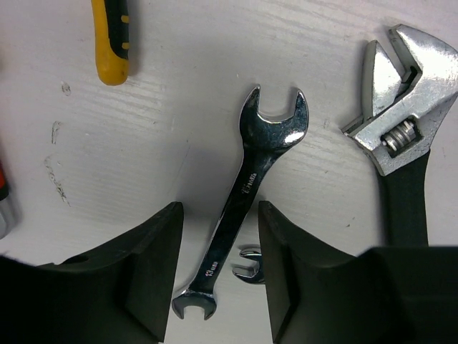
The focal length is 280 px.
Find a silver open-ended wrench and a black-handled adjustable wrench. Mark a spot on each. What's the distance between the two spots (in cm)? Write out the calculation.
Silver open-ended wrench: pixel (250, 194), depth ~ 14.2 cm
Black-handled adjustable wrench: pixel (404, 143), depth ~ 12.6 cm
Gap across the image ~ 7.3 cm
Depth gap = 14.2 - 12.6 = 1.6 cm
Distance = sqrt(gap across the image**2 + depth gap**2) = sqrt(7.3**2 + 1.6**2) = 7.5 cm
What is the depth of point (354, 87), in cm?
12.2
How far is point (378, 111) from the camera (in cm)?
11.7
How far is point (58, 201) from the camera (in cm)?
14.4
